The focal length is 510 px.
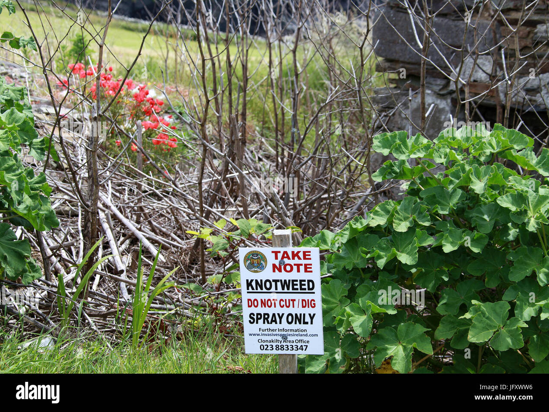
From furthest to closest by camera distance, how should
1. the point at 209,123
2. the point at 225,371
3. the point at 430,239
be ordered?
the point at 209,123, the point at 225,371, the point at 430,239

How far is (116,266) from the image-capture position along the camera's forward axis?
2.96 metres

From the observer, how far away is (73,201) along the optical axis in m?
3.54

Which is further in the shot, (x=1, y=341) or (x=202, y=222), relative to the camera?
(x=202, y=222)

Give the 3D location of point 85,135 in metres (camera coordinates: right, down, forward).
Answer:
(-1.49, -0.55, 4.00)

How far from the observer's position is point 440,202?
1.87 m

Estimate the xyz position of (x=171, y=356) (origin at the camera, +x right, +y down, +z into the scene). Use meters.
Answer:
(-0.44, 0.64, 2.15)

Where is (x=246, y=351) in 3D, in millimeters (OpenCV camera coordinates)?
(-101, 525, 1829)

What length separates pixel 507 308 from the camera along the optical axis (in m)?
1.65

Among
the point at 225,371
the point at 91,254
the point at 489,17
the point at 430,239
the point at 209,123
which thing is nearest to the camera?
the point at 430,239

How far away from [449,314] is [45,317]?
193 cm

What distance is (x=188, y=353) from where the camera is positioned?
2156 mm

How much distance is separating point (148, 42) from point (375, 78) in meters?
6.16

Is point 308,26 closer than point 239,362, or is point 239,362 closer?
point 239,362

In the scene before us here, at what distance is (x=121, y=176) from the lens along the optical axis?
12.8 ft

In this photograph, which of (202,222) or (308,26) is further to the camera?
(308,26)

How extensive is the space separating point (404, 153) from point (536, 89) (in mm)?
2303

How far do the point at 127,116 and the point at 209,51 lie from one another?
257 centimetres

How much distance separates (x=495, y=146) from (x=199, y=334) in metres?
1.53

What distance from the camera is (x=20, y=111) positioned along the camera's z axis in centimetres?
242

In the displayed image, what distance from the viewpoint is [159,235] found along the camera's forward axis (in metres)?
3.62

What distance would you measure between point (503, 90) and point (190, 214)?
2.40m

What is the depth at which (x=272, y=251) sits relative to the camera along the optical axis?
1773mm
